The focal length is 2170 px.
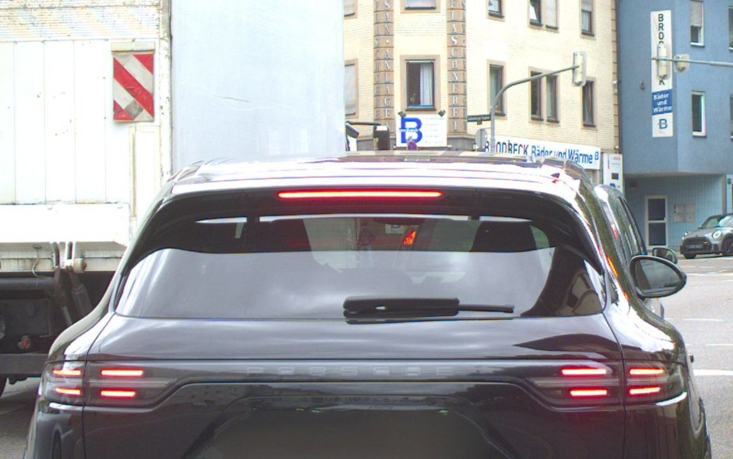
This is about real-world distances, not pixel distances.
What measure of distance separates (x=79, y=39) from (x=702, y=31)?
6638cm

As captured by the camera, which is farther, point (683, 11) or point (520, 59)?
point (683, 11)

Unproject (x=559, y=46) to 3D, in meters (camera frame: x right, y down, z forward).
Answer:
(6.55, -6.16, 73.60)

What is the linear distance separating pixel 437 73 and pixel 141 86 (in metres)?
61.3

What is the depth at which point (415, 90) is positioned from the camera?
6896 centimetres

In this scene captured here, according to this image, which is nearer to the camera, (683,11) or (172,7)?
(172,7)

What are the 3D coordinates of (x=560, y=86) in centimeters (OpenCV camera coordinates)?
(659, -482, 7371)

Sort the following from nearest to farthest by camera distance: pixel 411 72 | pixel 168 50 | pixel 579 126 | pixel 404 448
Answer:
pixel 404 448, pixel 168 50, pixel 411 72, pixel 579 126

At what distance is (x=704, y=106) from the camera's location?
255 feet

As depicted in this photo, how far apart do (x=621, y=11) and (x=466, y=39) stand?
10669 mm

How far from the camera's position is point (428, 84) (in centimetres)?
7429

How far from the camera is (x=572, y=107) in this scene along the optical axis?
245ft

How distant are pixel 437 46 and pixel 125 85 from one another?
2221 inches

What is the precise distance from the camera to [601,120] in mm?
76031

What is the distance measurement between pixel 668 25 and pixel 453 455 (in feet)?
242

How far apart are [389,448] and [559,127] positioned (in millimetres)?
68415

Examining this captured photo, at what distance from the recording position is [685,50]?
63.3 m

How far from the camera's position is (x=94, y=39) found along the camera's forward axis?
1327 cm

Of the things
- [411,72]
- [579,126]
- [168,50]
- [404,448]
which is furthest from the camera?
[579,126]

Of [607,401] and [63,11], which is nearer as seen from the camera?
[607,401]

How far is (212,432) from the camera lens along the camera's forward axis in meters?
5.52

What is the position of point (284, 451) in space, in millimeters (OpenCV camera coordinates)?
(-212, 570, 5625)

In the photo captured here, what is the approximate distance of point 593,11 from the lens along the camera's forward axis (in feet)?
249
